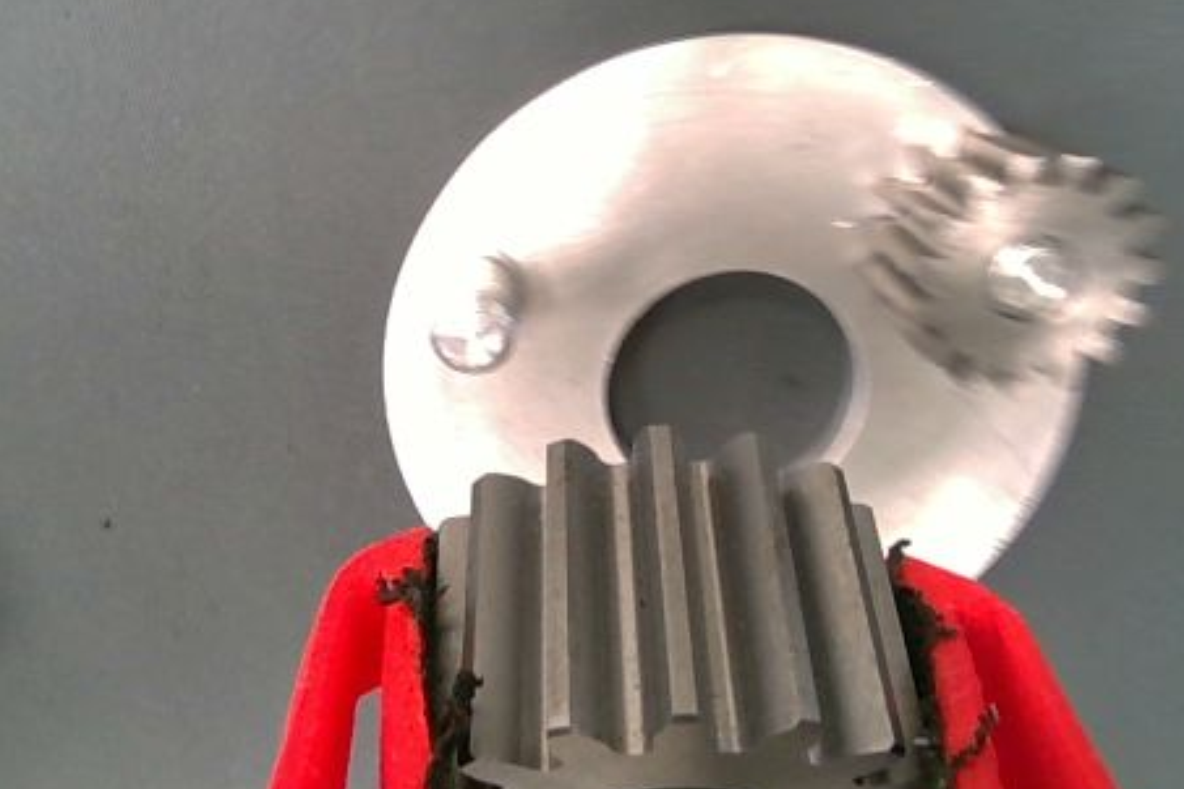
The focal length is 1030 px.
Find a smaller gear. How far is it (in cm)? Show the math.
Location: (1012, 265)
Edges: (874, 227), (1137, 297)
Size in the image = sqrt((1137 - 874)^2 + (297 - 227)^2) = 272 px
True size ≈ 4.4 cm
Depth = focal length * true size / size in the image = 1030 * 4.4 / 272 = 16.7 cm
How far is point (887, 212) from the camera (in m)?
0.191
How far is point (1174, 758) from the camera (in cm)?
24.5
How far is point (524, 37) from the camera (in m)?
0.187
